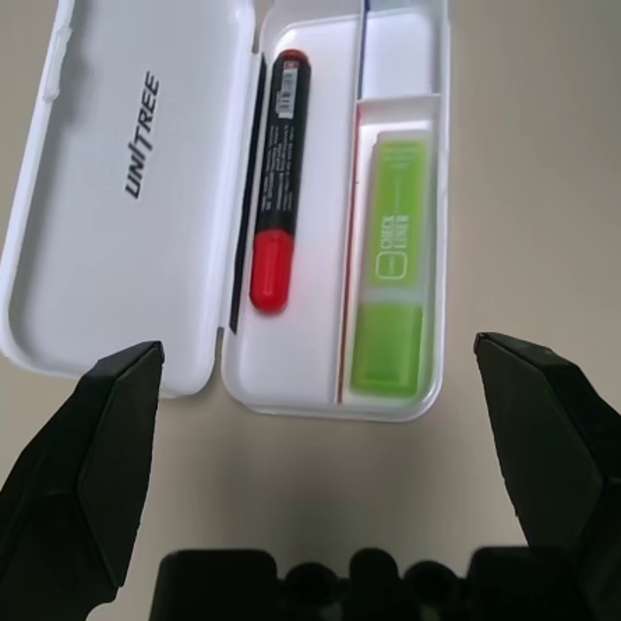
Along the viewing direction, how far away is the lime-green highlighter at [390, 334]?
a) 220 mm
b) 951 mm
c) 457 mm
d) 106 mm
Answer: a
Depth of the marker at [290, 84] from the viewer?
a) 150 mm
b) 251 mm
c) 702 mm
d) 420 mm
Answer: b
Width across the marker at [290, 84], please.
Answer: 16 mm
